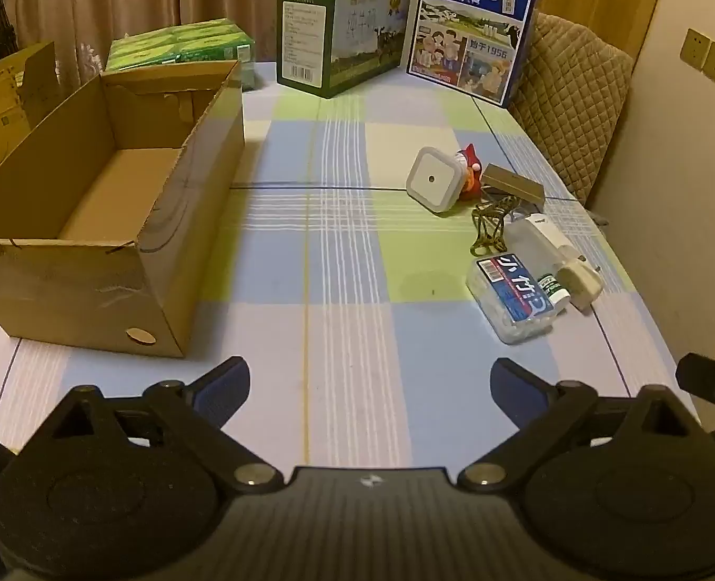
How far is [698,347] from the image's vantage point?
657mm

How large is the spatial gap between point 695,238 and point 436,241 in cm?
74.5

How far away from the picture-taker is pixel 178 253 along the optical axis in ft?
0.912

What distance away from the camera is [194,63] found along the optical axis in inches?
15.78

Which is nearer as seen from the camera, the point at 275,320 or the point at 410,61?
the point at 275,320

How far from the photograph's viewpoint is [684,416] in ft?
0.206

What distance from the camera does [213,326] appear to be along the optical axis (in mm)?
327

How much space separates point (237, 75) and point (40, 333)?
359mm

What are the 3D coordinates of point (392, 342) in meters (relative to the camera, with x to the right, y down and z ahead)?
(0.030, 0.045, 0.335)

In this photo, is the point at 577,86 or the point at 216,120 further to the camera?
the point at 577,86

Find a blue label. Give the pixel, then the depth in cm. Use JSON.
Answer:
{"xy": [513, 300], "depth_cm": 33.2}

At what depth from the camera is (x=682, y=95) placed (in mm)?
616

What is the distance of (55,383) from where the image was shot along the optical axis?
26.4 cm

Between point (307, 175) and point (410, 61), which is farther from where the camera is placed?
point (410, 61)

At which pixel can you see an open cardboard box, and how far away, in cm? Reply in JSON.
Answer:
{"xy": [91, 226], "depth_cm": 38.7}

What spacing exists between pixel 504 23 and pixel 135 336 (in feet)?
2.442

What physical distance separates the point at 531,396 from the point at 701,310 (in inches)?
36.80

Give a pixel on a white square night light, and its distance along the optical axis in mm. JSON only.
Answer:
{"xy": [431, 181], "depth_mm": 442}

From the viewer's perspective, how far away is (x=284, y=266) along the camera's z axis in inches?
15.00

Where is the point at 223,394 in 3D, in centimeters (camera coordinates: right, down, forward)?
(-4.0, 3.1, 11.0)

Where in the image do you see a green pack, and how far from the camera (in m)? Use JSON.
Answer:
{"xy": [181, 44], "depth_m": 0.547}
